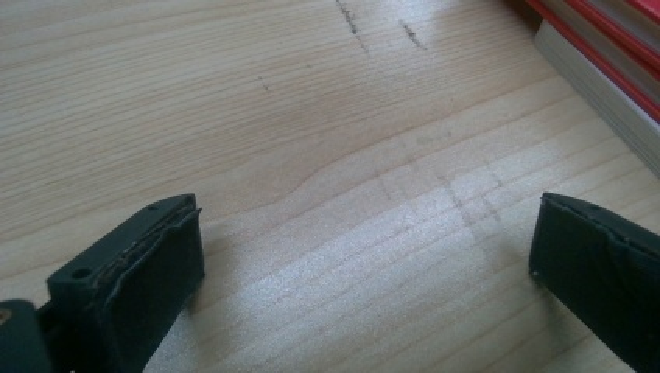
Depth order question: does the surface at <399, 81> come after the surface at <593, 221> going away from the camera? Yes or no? Yes
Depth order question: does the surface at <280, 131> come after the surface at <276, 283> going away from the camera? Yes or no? Yes
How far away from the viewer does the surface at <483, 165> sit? 112 mm
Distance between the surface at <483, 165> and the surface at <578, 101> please 48 mm
